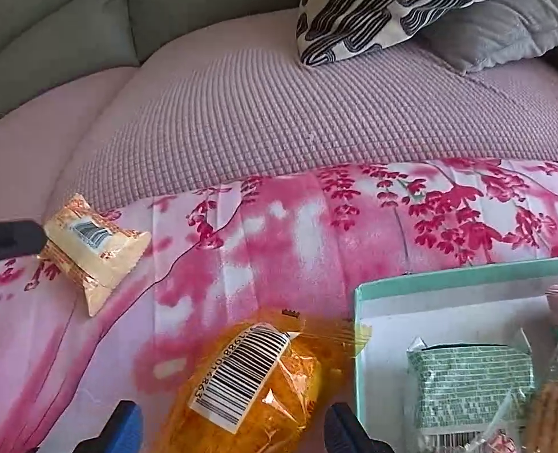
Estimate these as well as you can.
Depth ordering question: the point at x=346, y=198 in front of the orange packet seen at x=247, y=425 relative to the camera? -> Nope.
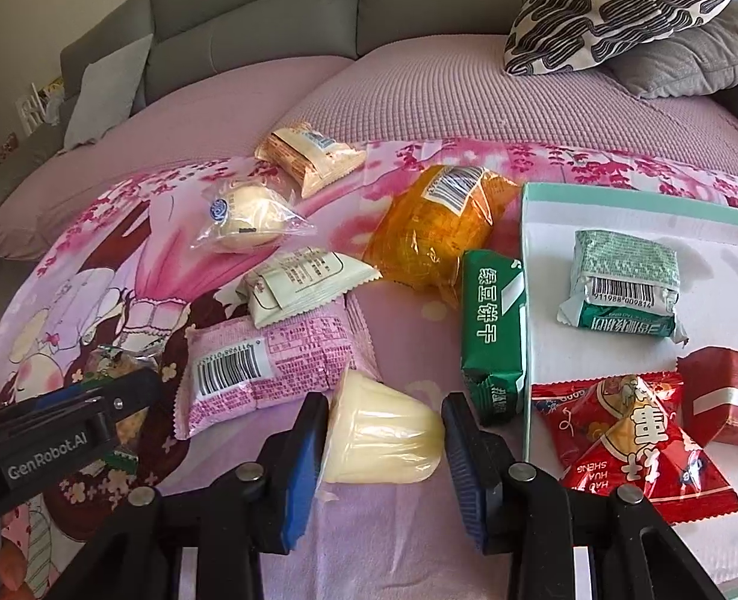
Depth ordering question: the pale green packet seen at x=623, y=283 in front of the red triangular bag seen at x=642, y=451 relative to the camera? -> Nope.
